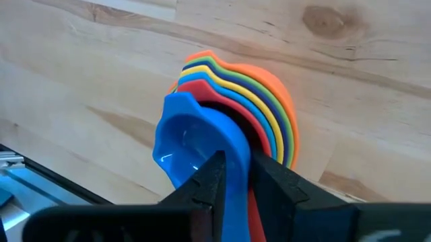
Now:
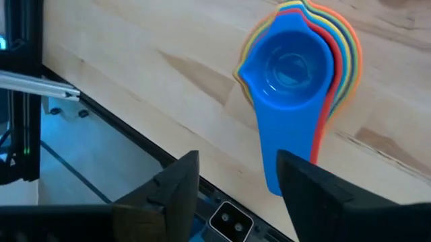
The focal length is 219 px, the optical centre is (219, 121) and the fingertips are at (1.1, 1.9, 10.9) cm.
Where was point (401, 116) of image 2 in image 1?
[363, 156]
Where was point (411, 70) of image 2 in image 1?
[363, 105]
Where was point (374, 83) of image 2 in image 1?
[328, 124]
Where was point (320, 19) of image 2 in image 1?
[228, 87]
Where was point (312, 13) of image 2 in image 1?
[220, 78]
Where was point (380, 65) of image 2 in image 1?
[329, 103]
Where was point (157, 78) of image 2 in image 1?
[96, 136]
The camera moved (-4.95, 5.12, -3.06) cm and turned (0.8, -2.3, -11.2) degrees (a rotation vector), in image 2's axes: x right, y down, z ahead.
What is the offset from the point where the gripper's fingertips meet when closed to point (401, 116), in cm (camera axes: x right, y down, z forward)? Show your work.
Match in image 1: (363, 156)
Lens distortion: small
Corrected for the turn = (363, 156) rotated by (-0.8, 2.3, 11.2) degrees = (366, 189)
Shift in y = 189 - 116 = 73 px
Pixels from centre = 189 - 121 = 68 px
Depth = (focal length · move down - pixels from centre · move ahead) / shift = (219 · 5.12 - 68 · (-3.06)) / 73 = (1121.28 - (-208.08)) / 73 = 1329.36 / 73 = 18.2 cm
Right of the camera ≈ 15.3 cm
Down from the camera ≈ -0.4 cm
From the fingertips = (right, down, depth) - fingertips = (15.3, -0.4, 18.2) - (1.1, 1.9, 10.9) = (14.2, -2.3, 7.3) cm
If I closed now, would that point be between the fingertips? no
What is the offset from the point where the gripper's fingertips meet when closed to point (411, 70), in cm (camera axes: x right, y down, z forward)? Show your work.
Match in image 1: (363, 105)
Lens distortion: small
Corrected for the turn = (363, 105) rotated by (-0.8, 2.3, 11.2) degrees = (376, 138)
Shift in y = 138 - 70 = 68 px
Pixels from centre = 138 - 121 = 17 px
Depth = (focal length · move down - pixels from centre · move ahead) / shift = (219 · 5.12 - 17 · (-3.06)) / 68 = (1121.28 - (-52.02)) / 68 = 1173.3 / 68 = 17.3 cm
Right of the camera ≈ 15.3 cm
Down from the camera ≈ -4.1 cm
From the fingertips = (right, down, depth) - fingertips = (15.3, -4.1, 17.3) - (1.1, 1.9, 10.9) = (14.2, -6.0, 6.4) cm
If I closed now, would that point be between the fingertips? no
